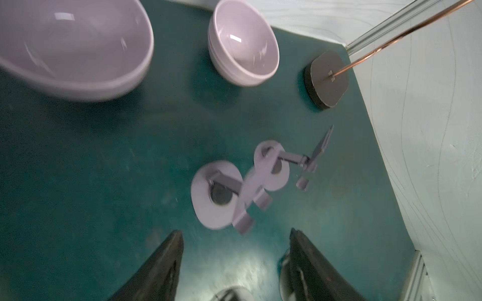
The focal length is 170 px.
Homework: given the wrist camera view, must the robot's hand move up or down to point directly at the bowl at column 241, row 39?
[A] up [B] down
[A]
How far is it, along the gripper's heading, from the fingertips to the bowl at column 241, row 39?
[A] 6 in [B] 11 in
[B]
